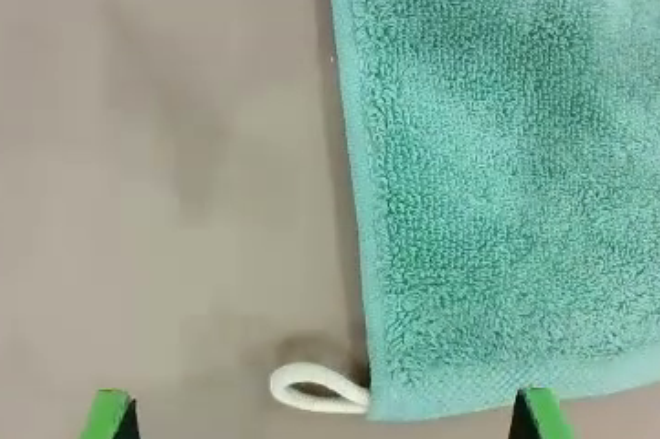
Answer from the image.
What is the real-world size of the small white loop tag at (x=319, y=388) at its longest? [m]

Approximately 0.032m.

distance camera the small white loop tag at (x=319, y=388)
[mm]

Approximately 203mm.

